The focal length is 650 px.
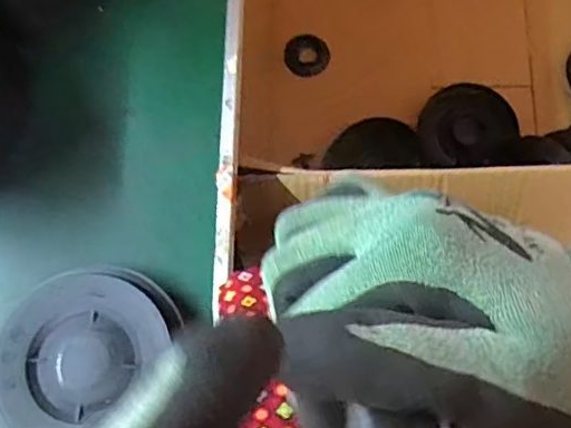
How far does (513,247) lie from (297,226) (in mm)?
76

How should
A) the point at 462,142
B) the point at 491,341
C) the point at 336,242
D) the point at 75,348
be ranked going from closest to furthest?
1. the point at 491,341
2. the point at 336,242
3. the point at 75,348
4. the point at 462,142

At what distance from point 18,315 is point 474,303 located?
321 millimetres

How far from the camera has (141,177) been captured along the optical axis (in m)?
0.454

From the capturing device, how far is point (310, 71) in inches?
34.95

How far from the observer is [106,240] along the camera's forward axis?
1.450ft

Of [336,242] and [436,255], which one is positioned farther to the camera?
[336,242]

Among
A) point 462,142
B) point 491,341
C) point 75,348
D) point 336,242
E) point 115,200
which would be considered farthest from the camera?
point 462,142

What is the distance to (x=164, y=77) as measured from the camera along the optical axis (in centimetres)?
47.4

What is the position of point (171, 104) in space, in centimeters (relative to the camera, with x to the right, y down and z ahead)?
(-8.2, -7.9, 46.8)

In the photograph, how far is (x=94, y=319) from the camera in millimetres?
407

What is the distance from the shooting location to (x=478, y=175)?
47.5 centimetres

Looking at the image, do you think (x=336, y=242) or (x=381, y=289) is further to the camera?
(x=336, y=242)

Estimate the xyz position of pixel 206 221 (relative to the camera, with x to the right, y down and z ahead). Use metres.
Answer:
(-0.053, 0.005, 0.440)

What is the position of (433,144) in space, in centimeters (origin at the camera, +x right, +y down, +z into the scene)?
(18.7, -8.8, 80.8)

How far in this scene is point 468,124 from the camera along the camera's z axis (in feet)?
2.633

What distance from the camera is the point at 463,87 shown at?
79.6 cm

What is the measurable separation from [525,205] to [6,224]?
14.68 inches

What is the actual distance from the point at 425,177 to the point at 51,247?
266 millimetres

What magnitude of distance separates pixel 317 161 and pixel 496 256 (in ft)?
2.211

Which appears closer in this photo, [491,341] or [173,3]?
[491,341]

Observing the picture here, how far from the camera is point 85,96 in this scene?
46.9cm
